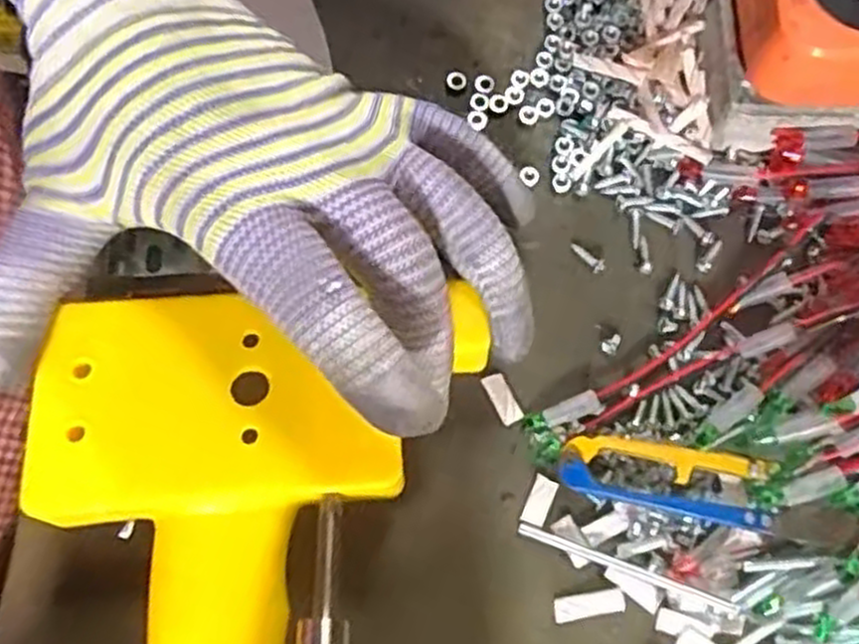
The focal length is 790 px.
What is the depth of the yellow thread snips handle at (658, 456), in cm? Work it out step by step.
Opposite edges: (565, 444), (765, 479)
True span ≈ 6.5 cm
Apparent span = sqrt((765 - 565)^2 + (479 - 444)^2) = 203 px
Distance from the camera = focal length * true span / apparent span = 790 * 6.5 / 203 = 25.3 cm
